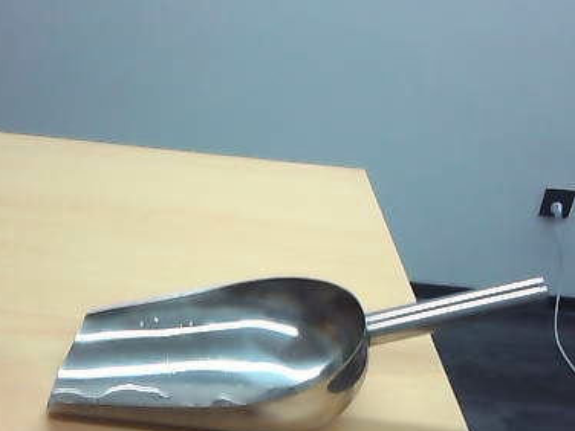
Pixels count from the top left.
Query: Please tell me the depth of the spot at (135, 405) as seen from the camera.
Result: About 0.339 m.
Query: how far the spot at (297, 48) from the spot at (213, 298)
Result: Somewhere around 1.404 m.
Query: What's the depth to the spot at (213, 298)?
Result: I'd estimate 0.416 m.
